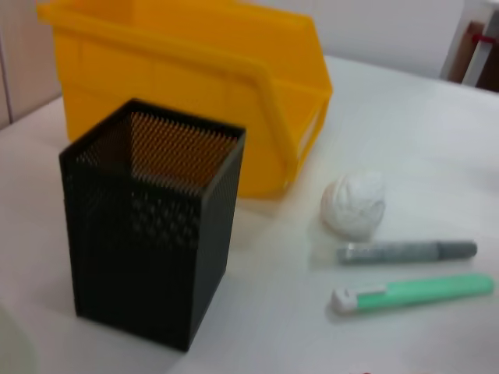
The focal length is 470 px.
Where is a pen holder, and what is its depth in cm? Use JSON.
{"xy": [130, 264], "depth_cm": 24.3}
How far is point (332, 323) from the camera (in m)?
0.30
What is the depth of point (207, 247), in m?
0.24
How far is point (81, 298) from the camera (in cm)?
26.9
